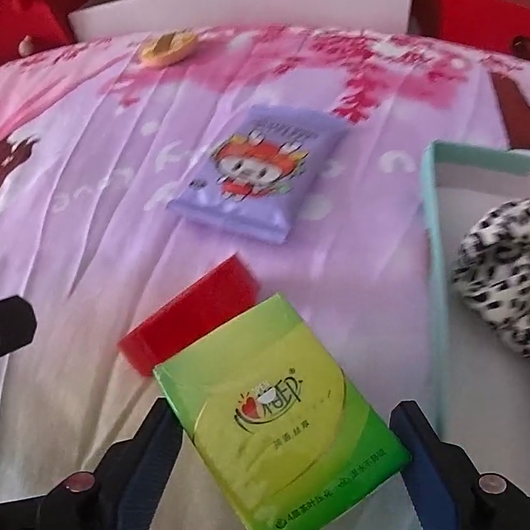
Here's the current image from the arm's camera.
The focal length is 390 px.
In this photo, the way the purple wipes pack seen at (251, 184) must go, left or right, to reach the red felt bag seen at (14, 16) is left.
Pushing the red felt bag seen at (14, 16) to the green tissue pack seen at (291, 440) moves it, in depth from the camera, closer
In this photo, the way the red felt bag seen at (14, 16) must go, left or right, to reach the green tissue pack seen at (291, 440) is right.
The red felt bag seen at (14, 16) is the target; the vertical direction the purple wipes pack seen at (251, 184) needs to travel in the image is up.
With the purple wipes pack seen at (251, 184) as reference, camera depth of the green tissue pack seen at (291, 440): closer.
